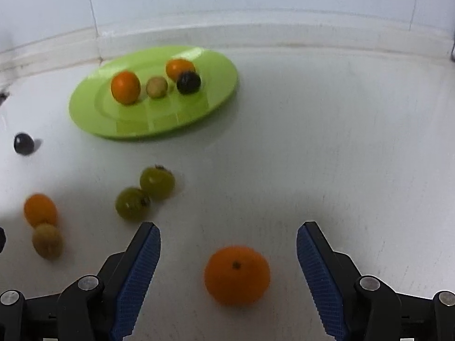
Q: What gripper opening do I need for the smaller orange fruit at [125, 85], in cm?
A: approx. 3.8 cm
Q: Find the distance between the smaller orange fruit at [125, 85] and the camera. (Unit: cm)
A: approx. 31.3 cm
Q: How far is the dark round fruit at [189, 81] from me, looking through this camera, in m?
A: approx. 0.333 m
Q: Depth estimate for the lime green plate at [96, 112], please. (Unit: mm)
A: approx. 317 mm
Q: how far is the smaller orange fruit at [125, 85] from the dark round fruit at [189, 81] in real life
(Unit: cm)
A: approx. 7.7 cm
